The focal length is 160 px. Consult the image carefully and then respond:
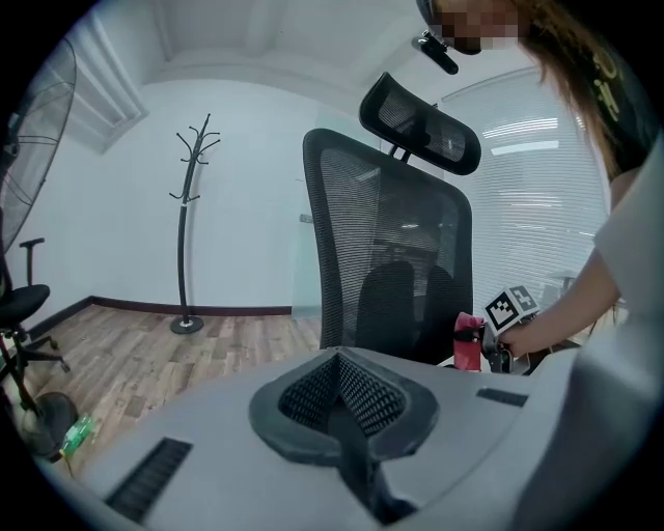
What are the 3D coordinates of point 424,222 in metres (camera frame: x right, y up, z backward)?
(0.224, 0.108, -0.341)

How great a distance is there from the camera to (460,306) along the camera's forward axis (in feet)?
1.123

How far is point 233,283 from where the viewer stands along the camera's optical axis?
4.264 ft

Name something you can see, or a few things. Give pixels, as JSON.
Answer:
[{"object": "headrest", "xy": [420, 119]}, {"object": "coat stand", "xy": [182, 241]}]

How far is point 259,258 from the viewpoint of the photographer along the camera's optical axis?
1.363 m

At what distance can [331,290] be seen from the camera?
0.763 feet

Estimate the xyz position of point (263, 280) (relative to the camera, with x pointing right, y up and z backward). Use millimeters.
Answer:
(-663, -132, -1405)

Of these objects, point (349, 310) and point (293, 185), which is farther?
point (293, 185)

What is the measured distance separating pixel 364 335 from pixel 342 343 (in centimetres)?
4.0

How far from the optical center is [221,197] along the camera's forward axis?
3.729 feet

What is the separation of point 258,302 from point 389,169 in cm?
149.9

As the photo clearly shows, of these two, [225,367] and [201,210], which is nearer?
[225,367]

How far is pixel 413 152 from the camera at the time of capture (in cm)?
30.6

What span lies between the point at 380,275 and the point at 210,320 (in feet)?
5.087

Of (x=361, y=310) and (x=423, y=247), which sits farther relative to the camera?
(x=423, y=247)

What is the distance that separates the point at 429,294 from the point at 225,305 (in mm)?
1603

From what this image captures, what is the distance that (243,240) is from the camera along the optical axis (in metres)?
1.280

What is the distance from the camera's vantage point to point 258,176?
1236 mm
